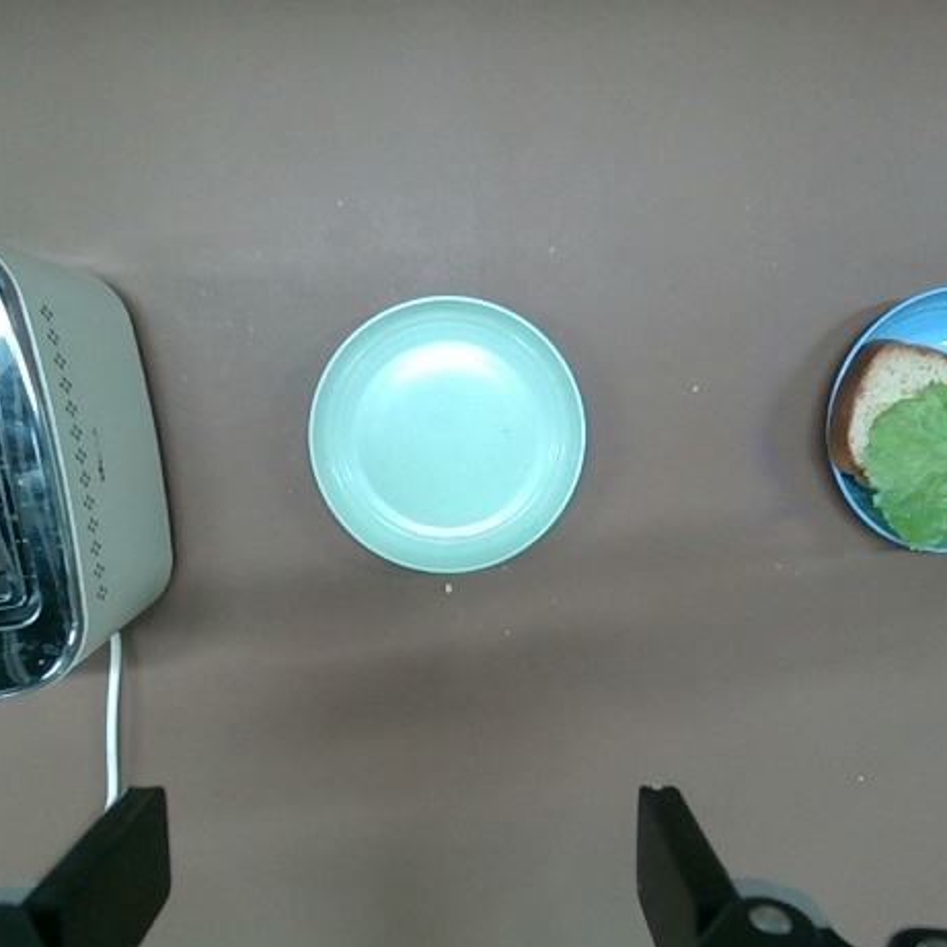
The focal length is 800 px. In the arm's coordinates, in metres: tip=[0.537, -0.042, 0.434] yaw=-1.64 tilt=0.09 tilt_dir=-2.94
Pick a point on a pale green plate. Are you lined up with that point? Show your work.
Pale green plate: at (446, 432)
Spot straight below the gripper: (428, 482)
Gap right in the image: about 0.014 m
Gap up in the image: about 0.037 m
Image right, in the arm's axes = (cos(yaw), sin(yaw)) = (cos(-1.64), sin(-1.64)) = (-0.069, -0.998)
Image up, in the arm's axes = (-sin(yaw), cos(yaw)) = (0.998, -0.069)
Move = gap right * image right + gap up * image up = 0.014 * (-0.069, -0.998) + 0.037 * (0.998, -0.069) = (0.036, -0.017) m
Goal = tip + move = (0.537, -0.042) + (0.036, -0.017) = (0.573, -0.059) m
Length of the move = sqrt(0.036^2 + (-0.017)^2) = 0.040 m
Lined up (within 0.02 m)? 0.040 >= 0.02, so no
